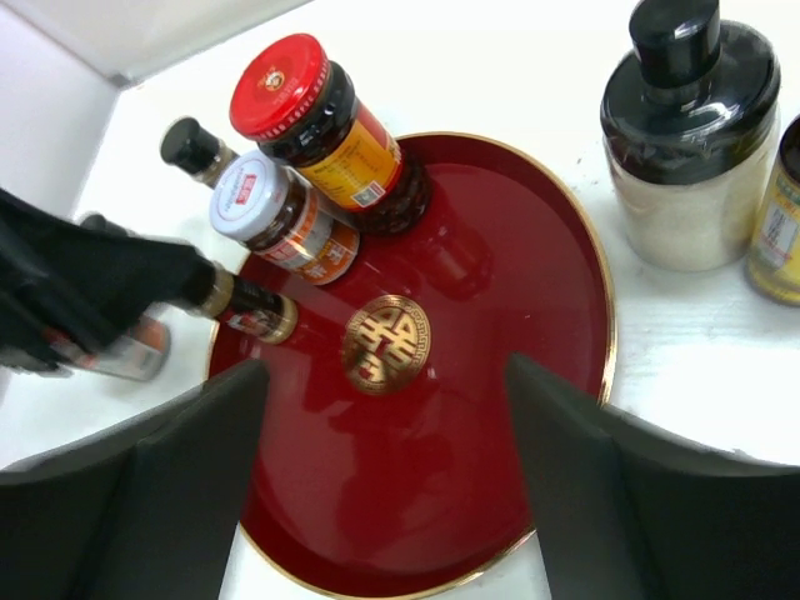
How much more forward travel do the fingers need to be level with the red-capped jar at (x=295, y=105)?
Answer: Approx. 15.6 centimetres.
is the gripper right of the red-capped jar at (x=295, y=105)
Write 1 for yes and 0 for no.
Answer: 1
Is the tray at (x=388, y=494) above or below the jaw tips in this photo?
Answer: Below.
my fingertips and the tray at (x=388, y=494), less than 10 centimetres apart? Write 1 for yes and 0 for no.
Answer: 0
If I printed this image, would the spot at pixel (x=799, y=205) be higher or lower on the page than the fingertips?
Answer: Higher.
